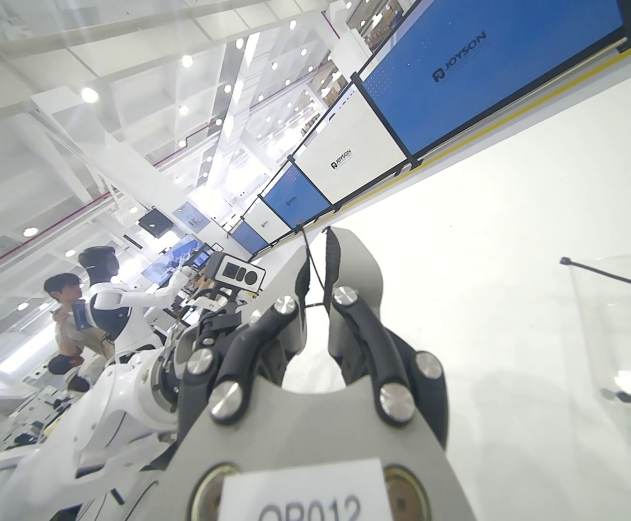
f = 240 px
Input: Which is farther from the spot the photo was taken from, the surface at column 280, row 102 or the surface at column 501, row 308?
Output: The surface at column 280, row 102
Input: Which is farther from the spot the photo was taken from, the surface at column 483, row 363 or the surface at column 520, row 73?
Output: The surface at column 520, row 73
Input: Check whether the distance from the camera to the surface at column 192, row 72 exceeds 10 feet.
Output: Yes
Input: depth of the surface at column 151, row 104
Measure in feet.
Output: 19.1 feet
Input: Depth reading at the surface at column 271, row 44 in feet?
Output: 21.5 feet
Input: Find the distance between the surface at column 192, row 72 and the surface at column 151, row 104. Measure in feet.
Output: 4.5 feet
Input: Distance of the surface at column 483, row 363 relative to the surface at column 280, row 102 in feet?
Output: 26.9 feet
